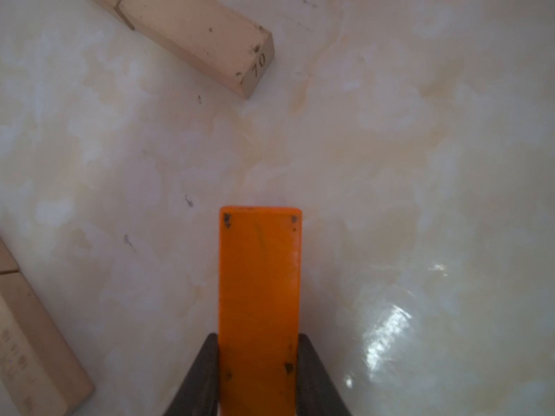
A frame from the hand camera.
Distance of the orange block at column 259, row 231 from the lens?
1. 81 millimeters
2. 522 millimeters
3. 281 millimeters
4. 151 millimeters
1
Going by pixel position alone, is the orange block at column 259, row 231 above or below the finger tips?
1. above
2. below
1
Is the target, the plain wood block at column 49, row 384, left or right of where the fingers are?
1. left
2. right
1
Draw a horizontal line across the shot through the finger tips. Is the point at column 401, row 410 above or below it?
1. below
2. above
1
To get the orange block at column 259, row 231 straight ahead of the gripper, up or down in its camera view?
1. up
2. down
1
